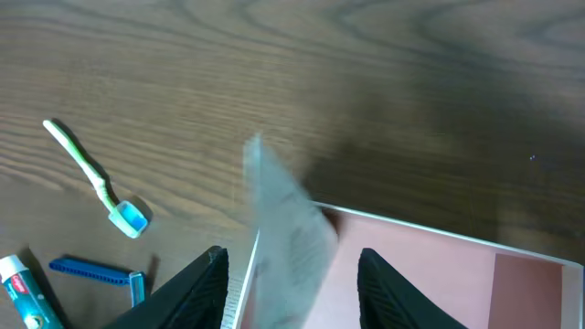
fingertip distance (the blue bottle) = 337 millimeters.
